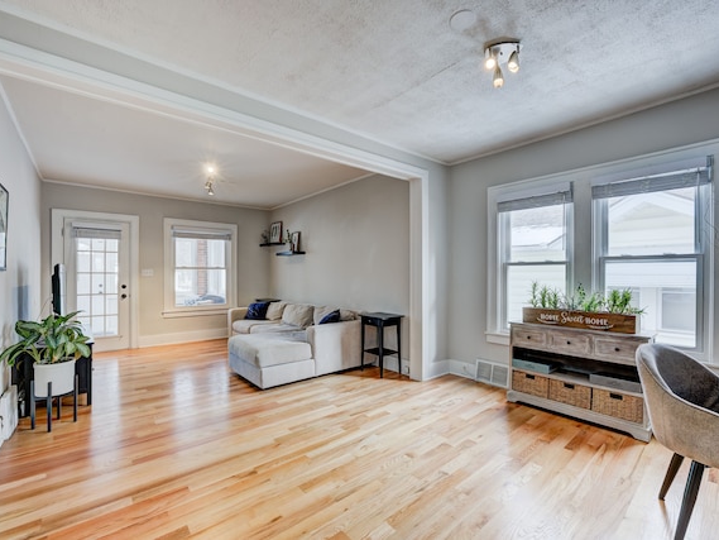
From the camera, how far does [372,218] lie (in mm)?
4910

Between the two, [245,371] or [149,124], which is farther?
[245,371]

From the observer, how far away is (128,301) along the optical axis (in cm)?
589

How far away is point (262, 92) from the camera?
2.67 m

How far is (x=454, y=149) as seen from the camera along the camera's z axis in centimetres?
388

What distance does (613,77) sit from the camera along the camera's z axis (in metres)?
2.46

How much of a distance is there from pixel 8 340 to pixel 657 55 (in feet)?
16.4

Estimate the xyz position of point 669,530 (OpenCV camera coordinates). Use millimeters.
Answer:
(1470, 1236, 1733)

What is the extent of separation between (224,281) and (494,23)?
6.18 meters

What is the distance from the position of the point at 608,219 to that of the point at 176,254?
6.24m

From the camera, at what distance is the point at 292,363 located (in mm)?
4005

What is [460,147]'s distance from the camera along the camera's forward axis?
3.80 meters

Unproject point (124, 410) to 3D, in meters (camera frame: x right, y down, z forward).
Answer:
(-2.10, 1.25, 3.27)

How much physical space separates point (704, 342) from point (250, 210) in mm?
6677

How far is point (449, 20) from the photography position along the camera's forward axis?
6.26 ft

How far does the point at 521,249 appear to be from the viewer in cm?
375

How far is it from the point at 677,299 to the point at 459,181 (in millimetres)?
2319

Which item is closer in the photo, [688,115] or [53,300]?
[688,115]

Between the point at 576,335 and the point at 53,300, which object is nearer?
the point at 576,335

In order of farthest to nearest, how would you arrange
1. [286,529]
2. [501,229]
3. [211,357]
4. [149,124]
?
[211,357]
[501,229]
[149,124]
[286,529]

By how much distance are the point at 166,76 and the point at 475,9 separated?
73.5 inches

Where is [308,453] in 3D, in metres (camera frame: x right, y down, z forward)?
(-0.34, 1.25, 2.49)

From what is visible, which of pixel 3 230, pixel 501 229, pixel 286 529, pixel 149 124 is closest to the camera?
pixel 286 529
